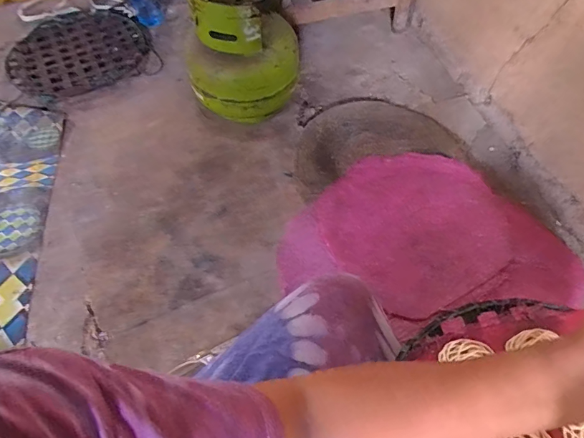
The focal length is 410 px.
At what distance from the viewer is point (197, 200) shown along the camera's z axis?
2.831ft

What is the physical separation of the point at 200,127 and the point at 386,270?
557mm

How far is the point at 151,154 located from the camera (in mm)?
928

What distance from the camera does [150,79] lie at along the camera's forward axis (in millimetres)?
1051

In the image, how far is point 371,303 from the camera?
0.498 metres

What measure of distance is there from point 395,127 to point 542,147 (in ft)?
1.053

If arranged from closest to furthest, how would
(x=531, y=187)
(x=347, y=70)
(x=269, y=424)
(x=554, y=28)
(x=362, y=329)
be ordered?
(x=269, y=424) < (x=362, y=329) < (x=554, y=28) < (x=531, y=187) < (x=347, y=70)

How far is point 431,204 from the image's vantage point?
0.847m

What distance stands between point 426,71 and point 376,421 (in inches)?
39.94

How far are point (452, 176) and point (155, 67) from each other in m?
0.791

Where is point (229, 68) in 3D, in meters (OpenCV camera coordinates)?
(-0.130, -0.315, 0.846)

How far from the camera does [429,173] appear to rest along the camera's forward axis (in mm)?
895

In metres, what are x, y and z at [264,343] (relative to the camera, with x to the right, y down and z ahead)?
(-0.032, 0.147, 0.478)

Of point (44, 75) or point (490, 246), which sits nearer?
point (490, 246)

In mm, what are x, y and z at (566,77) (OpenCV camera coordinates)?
(513, -264, 757)

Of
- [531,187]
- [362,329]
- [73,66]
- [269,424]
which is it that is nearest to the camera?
[269,424]

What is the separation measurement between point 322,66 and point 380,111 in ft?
0.848

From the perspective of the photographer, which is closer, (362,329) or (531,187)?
(362,329)

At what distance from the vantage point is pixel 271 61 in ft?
2.713

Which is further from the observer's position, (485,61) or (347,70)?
(347,70)

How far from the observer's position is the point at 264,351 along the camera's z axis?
1.548 ft

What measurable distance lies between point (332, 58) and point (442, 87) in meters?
0.335

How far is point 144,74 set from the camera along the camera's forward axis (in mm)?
1054
